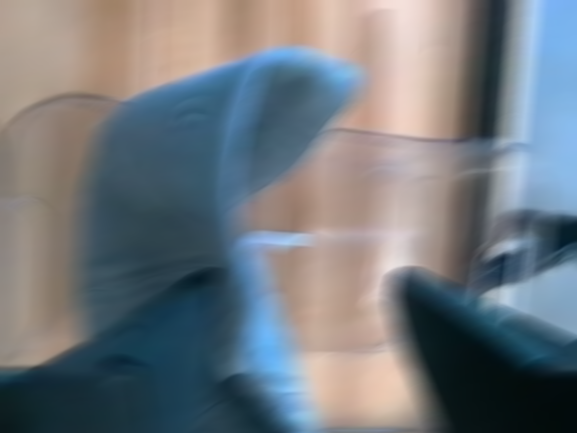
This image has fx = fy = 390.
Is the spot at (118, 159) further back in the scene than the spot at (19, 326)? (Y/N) N.
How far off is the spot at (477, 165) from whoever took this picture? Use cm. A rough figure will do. 30 cm.
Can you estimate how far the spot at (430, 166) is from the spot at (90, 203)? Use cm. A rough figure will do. 25 cm.
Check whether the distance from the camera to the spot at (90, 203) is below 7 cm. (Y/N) N.
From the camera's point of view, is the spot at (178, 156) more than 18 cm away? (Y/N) N.
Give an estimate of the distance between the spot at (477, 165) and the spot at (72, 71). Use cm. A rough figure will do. 30 cm.
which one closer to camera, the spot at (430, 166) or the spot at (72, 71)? The spot at (72, 71).
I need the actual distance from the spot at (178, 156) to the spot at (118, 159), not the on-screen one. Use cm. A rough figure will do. 2 cm.
